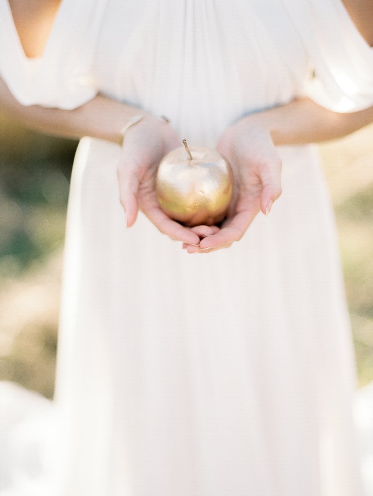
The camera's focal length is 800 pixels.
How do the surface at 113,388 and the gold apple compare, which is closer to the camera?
The gold apple.
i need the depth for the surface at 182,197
73.4 centimetres.
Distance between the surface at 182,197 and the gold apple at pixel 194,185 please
1.6 centimetres.
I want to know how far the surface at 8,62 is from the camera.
79.2 centimetres.
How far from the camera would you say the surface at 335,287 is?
86.0 centimetres.
